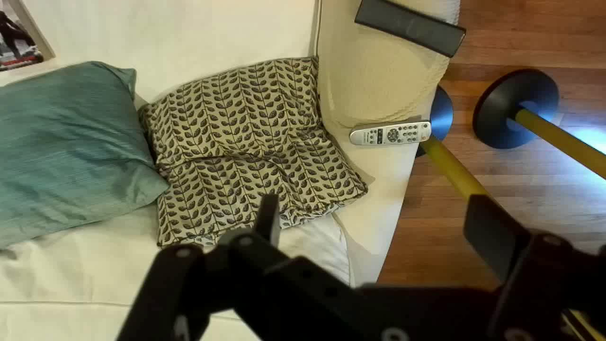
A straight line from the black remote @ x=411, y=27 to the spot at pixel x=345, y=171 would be 12 inches long.
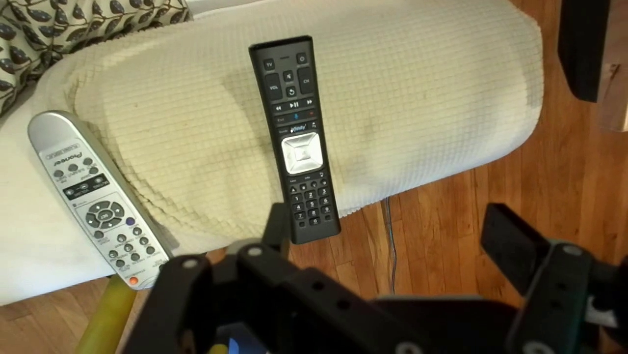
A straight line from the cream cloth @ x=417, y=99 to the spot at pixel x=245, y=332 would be 40 inches long.
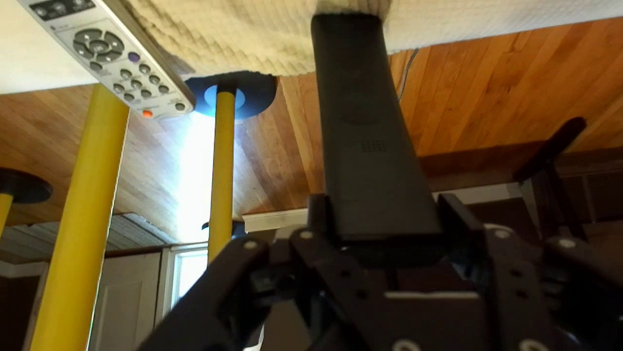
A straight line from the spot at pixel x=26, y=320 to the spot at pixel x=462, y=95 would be 132 inches long.
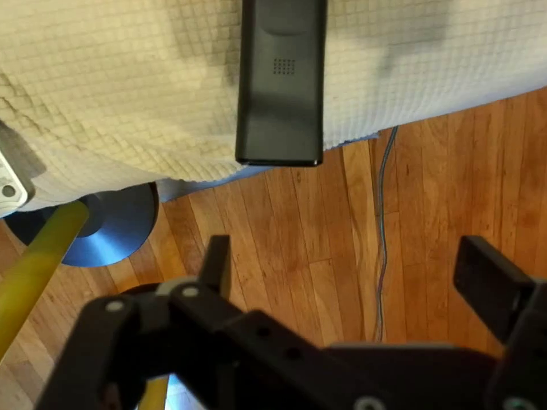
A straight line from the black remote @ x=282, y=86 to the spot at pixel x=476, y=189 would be 39 inches long.
